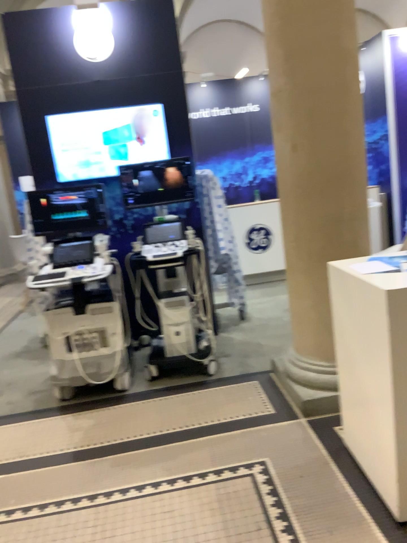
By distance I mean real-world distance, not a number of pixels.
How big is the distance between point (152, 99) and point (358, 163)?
6.81 ft

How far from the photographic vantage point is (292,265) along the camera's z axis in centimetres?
282

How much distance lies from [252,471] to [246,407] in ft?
2.27

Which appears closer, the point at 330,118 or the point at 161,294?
the point at 330,118

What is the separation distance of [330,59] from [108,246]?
199 centimetres

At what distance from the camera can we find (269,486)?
216 cm

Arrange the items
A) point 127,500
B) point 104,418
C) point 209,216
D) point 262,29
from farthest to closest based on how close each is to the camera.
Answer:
point 209,216
point 104,418
point 262,29
point 127,500

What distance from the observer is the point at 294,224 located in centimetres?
275

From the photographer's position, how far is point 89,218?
11.2 feet

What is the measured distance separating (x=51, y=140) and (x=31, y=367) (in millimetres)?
2030

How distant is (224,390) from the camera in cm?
325

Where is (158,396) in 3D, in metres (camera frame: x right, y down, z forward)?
(-0.31, 0.94, 3.27)

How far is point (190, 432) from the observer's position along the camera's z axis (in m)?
2.74

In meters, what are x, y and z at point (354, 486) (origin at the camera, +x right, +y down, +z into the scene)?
(0.68, 0.99, 2.06)

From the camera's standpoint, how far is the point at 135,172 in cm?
351

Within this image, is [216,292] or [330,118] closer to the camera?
[330,118]

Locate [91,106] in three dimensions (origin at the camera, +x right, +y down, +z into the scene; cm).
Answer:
(-95, -136, 389)

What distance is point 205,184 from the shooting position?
420 cm

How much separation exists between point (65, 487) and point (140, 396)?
1.00 metres

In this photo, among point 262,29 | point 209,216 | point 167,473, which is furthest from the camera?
point 209,216

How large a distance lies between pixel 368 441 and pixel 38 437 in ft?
6.62

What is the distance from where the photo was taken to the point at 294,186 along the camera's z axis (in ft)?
8.78

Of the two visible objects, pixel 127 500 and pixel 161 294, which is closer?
pixel 127 500
